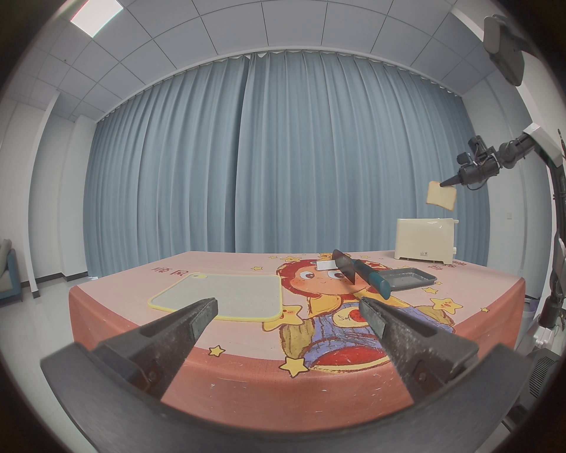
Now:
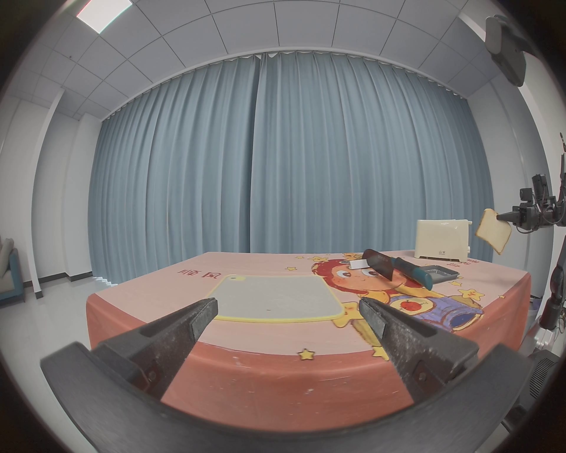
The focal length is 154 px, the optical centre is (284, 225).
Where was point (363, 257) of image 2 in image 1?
[332, 257]
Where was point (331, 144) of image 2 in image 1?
[317, 142]
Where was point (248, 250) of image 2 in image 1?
[231, 250]
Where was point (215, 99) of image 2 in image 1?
[203, 100]
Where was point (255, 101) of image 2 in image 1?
[242, 101]
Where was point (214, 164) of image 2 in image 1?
[201, 165]
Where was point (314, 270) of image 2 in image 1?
[279, 270]
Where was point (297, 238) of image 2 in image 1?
[282, 238]
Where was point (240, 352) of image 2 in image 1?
hidden
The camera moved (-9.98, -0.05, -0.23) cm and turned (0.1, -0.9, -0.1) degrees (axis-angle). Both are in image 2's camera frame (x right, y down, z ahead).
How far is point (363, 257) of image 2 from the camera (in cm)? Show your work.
Same point in image 1: (332, 257)
Lens distortion: too large to triangulate
Depth ≈ 46.6 cm
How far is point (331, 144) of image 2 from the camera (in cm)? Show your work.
Same point in image 1: (317, 142)
Lens distortion: too large to triangulate
Depth ≈ 115.3 cm
